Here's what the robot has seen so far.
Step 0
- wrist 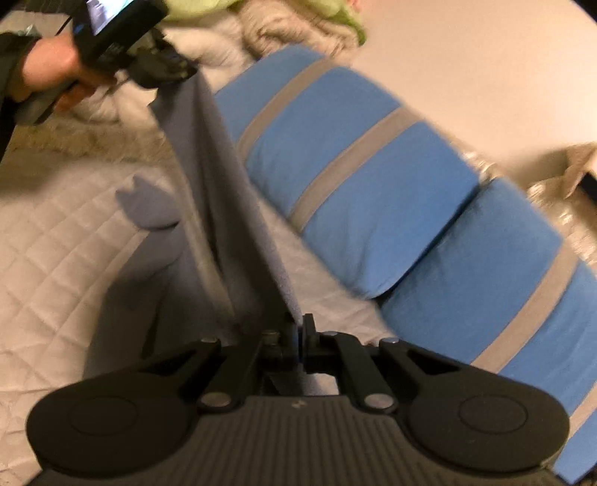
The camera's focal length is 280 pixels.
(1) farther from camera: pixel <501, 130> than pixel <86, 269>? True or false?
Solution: True.
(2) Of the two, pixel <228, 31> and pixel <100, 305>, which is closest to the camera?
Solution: pixel <100, 305>
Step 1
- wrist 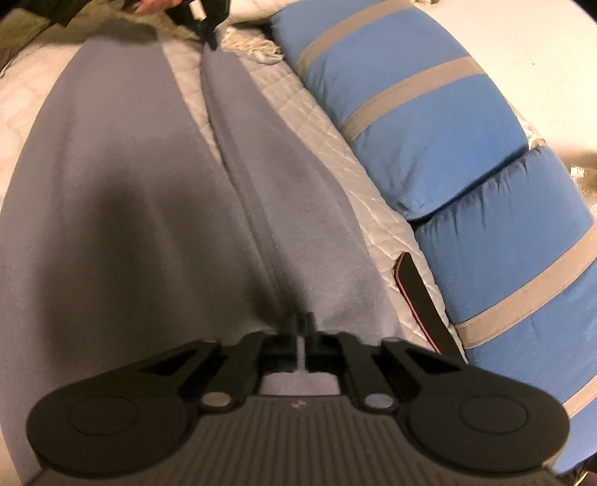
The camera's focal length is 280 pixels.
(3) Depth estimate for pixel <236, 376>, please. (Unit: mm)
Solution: 65
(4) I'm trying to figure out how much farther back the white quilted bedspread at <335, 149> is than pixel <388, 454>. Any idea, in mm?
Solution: 393
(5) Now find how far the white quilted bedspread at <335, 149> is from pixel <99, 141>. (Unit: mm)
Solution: 359
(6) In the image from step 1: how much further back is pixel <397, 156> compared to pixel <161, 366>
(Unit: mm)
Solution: 340
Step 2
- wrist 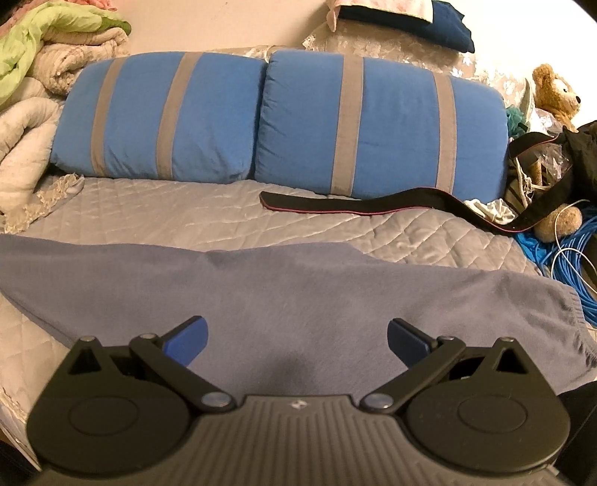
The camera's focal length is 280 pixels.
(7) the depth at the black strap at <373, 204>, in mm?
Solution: 507
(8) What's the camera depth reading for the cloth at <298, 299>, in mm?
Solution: 261
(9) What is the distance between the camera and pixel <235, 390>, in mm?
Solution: 177
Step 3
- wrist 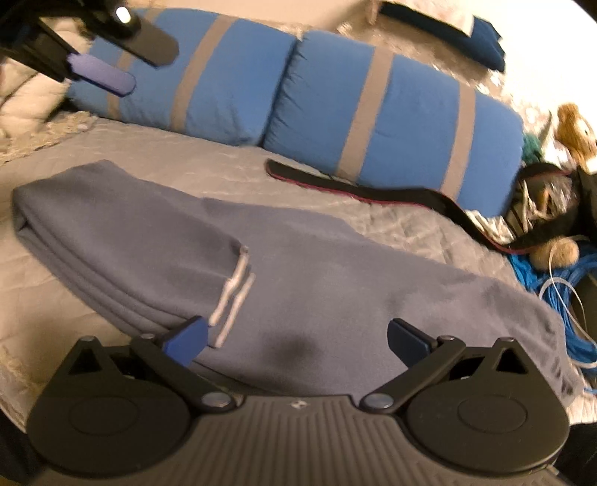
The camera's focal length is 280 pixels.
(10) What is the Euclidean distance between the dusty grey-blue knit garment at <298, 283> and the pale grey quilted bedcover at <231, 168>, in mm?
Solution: 290
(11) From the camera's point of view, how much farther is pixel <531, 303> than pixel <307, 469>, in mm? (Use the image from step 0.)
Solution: 245
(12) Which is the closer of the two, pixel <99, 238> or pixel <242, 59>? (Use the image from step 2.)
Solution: pixel <99, 238>
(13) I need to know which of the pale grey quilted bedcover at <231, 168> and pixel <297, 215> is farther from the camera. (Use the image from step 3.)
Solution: pale grey quilted bedcover at <231, 168>
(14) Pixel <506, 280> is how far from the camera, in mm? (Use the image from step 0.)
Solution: 308
